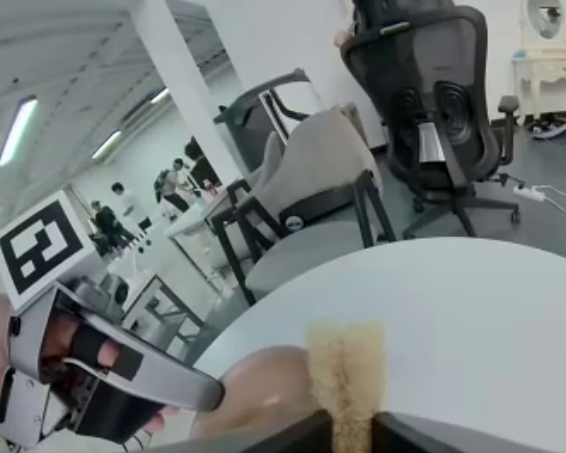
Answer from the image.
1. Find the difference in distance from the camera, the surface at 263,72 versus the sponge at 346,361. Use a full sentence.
The depth of the surface at 263,72 exceeds that of the sponge at 346,361 by 279.2 cm.
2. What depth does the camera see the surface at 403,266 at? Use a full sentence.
The distance from the camera to the surface at 403,266 comes out to 24.6 cm.
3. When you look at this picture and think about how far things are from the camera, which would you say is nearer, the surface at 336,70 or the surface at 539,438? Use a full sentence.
Of the surface at 336,70 and the surface at 539,438, the camera is closer to the surface at 539,438.
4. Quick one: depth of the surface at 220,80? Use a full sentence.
The camera depth at the surface at 220,80 is 378.8 cm.
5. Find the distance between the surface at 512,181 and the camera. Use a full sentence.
The z-distance from the camera to the surface at 512,181 is 129.1 cm.
